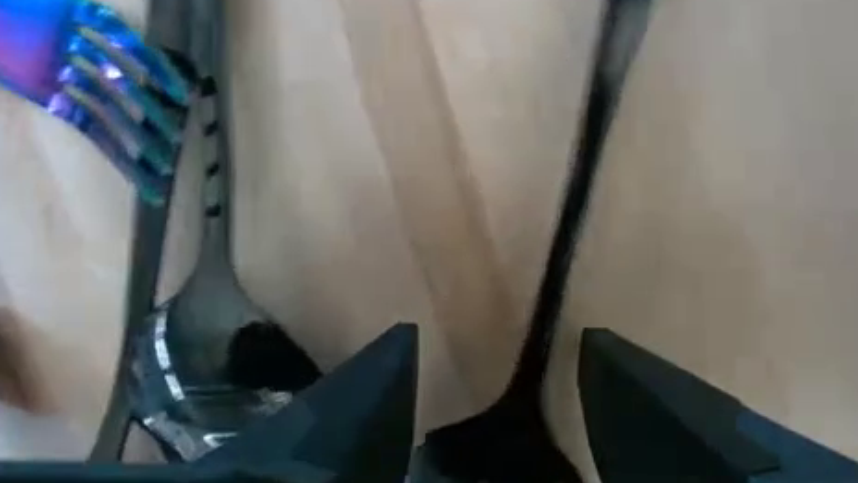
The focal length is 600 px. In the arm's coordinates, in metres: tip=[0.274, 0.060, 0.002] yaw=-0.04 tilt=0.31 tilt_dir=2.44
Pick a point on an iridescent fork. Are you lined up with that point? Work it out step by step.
Iridescent fork: at (71, 61)
Where the gripper would land: (509, 339)
Gap right in the image ≈ -0.088 m
Gap up in the image ≈ 0.057 m
Image right, in the arm's axes = (cos(yaw), sin(yaw)) = (cos(-0.04), sin(-0.04)) = (0.999, -0.040)
Image up, in the arm's axes = (-sin(yaw), cos(yaw)) = (0.040, 0.999)
Move = gap right * image right + gap up * image up = -0.088 * (0.999, -0.040) + 0.057 * (0.040, 0.999) = (-0.086, 0.060) m
Goal = tip + move = (0.274, 0.060) + (-0.086, 0.060) = (0.188, 0.120) m
Length of the move = sqrt((-0.086)^2 + 0.060^2) = 0.105 m
Lined up (within 0.02 m)? 0.105 >= 0.02, so no
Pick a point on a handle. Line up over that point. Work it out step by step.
Handle: at (607, 82)
Where the gripper would land: (509, 339)
Gap right in the image ≈ 0.018 m
Gap up in the image ≈ 0.049 m
Image right, in the arm's axes = (cos(yaw), sin(yaw)) = (cos(-0.04), sin(-0.04)) = (0.999, -0.040)
Image up, in the arm's axes = (-sin(yaw), cos(yaw)) = (0.040, 0.999)
Move = gap right * image right + gap up * image up = 0.018 * (0.999, -0.040) + 0.049 * (0.040, 0.999) = (0.020, 0.048) m
Goal = tip + move = (0.274, 0.060) + (0.020, 0.048) = (0.294, 0.108) m
Length of the move = sqrt(0.020^2 + 0.048^2) = 0.052 m
Lined up to begin with (within 0.02 m)? 0.052 >= 0.02, so no
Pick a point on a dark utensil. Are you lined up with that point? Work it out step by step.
Dark utensil: at (579, 191)
Where the gripper would land: (509, 339)
Gap right in the image ≈ 0.013 m
Gap up in the image ≈ 0.030 m
Image right, in the arm's axes = (cos(yaw), sin(yaw)) = (cos(-0.04), sin(-0.04)) = (0.999, -0.040)
Image up, in the arm's axes = (-sin(yaw), cos(yaw)) = (0.040, 0.999)
Move = gap right * image right + gap up * image up = 0.013 * (0.999, -0.040) + 0.030 * (0.040, 0.999) = (0.014, 0.029) m
Goal = tip + move = (0.274, 0.060) + (0.014, 0.029) = (0.288, 0.089) m
Length of the move = sqrt(0.014^2 + 0.029^2) = 0.032 m
Lined up (within 0.02 m)? 0.032 >= 0.02, so no
